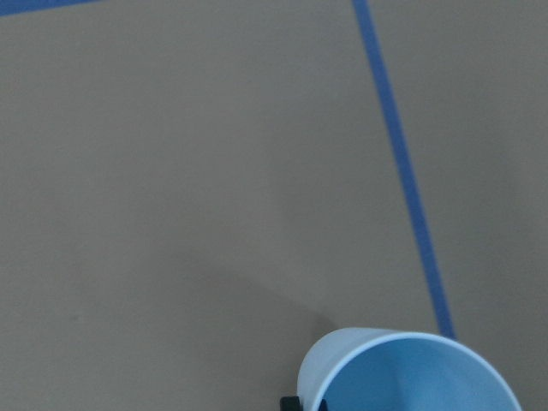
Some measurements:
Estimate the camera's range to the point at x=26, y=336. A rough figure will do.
21 cm.

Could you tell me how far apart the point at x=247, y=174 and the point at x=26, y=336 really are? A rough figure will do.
15 cm.

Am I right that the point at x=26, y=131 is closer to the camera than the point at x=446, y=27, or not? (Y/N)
Y.

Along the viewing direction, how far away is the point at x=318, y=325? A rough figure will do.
24 cm.

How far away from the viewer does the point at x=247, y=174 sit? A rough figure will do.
24 cm.

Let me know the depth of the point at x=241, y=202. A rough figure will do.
24 cm.

